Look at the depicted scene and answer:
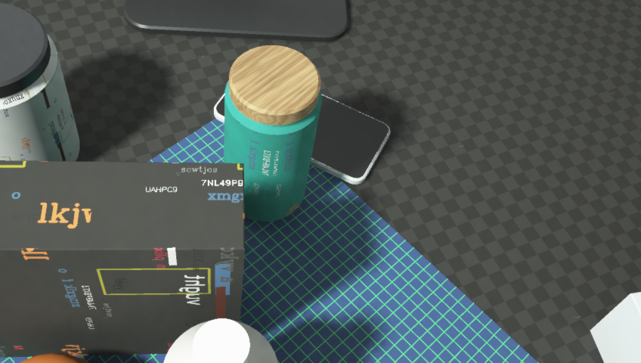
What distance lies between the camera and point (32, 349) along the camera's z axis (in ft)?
1.708

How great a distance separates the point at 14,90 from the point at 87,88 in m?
0.163

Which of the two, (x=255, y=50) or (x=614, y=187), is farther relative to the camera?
(x=614, y=187)

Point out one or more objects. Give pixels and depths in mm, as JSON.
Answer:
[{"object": "jar", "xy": [272, 127], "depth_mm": 509}]

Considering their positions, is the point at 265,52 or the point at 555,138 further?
the point at 555,138

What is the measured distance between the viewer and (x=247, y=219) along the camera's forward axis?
615mm

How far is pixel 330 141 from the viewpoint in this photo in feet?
2.160

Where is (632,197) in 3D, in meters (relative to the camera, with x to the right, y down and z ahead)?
(0.283, 0.015, 0.675)

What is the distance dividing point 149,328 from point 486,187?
0.322 metres

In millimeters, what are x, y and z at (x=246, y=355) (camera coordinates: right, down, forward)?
(-39, 92, 393)

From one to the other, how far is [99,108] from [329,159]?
8.26 inches

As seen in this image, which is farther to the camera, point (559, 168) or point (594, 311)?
point (559, 168)

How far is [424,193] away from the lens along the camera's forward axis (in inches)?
25.63

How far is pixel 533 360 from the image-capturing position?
576 millimetres

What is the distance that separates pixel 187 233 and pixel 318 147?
0.254 metres

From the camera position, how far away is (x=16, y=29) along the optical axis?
52.6cm

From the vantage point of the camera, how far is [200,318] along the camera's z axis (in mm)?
494

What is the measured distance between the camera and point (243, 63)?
51.6 centimetres
